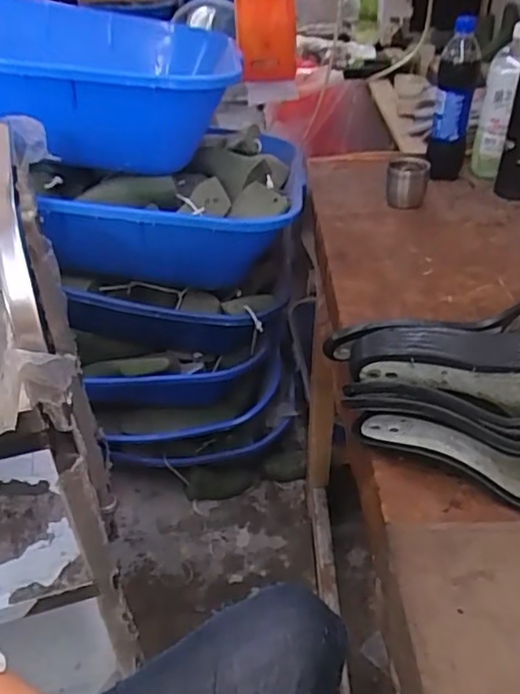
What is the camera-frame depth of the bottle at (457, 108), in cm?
98.7
